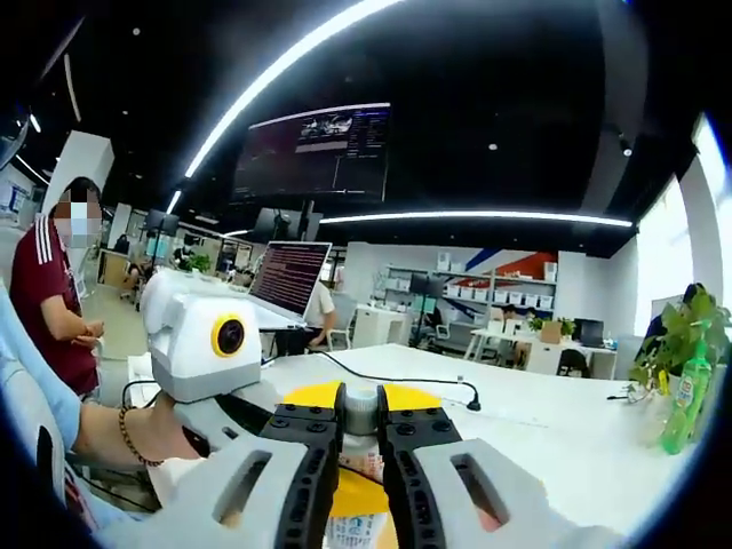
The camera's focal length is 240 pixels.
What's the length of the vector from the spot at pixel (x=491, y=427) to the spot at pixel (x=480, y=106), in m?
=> 2.598
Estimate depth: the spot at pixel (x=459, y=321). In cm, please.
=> 483.9
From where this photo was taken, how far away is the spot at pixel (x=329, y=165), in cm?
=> 67.6
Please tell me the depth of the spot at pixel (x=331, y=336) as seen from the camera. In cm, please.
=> 225.1
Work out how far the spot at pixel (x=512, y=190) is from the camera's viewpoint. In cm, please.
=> 296.9
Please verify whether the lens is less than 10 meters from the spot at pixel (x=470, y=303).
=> Yes.
